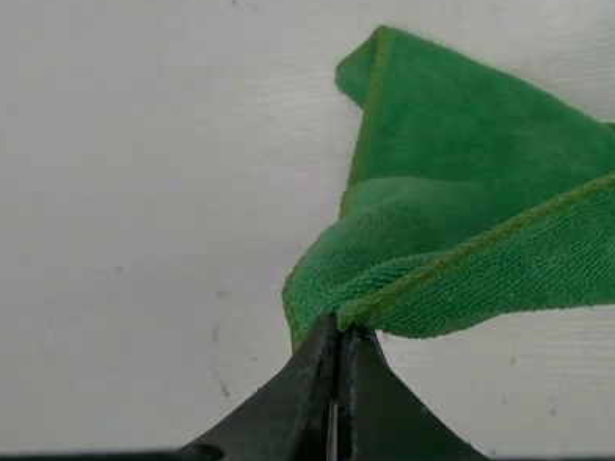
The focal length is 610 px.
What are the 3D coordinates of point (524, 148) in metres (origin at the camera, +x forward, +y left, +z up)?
(0.268, -0.099, 0.037)

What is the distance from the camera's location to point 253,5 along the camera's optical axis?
31.8cm

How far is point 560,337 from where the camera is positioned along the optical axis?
28.8 centimetres

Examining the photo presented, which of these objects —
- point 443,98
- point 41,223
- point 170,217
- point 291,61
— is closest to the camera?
point 443,98

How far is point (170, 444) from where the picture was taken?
1.181 ft

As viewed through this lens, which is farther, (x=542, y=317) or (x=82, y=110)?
(x=82, y=110)

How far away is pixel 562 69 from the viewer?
0.905ft

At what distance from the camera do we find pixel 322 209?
31.9 centimetres

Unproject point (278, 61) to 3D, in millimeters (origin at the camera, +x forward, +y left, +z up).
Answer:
(318, 14, 87)

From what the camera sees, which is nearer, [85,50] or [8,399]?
[85,50]

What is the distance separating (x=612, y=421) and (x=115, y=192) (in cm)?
28.8

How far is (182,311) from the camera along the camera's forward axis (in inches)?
13.73

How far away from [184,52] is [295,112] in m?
0.070

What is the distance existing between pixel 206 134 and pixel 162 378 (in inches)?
5.50

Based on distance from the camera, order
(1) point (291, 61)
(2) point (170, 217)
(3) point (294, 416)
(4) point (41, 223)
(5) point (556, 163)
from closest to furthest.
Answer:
1. (3) point (294, 416)
2. (5) point (556, 163)
3. (1) point (291, 61)
4. (2) point (170, 217)
5. (4) point (41, 223)

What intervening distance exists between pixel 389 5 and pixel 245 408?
0.252 meters

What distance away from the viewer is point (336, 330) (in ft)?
0.428

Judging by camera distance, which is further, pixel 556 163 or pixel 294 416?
pixel 556 163

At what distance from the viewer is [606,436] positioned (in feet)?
0.939

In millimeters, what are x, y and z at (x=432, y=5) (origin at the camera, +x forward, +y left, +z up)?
(291, -61, 110)

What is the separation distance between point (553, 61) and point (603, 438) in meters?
0.186

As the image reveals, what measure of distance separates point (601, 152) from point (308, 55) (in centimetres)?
15.1

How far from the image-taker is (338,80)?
1.010 feet
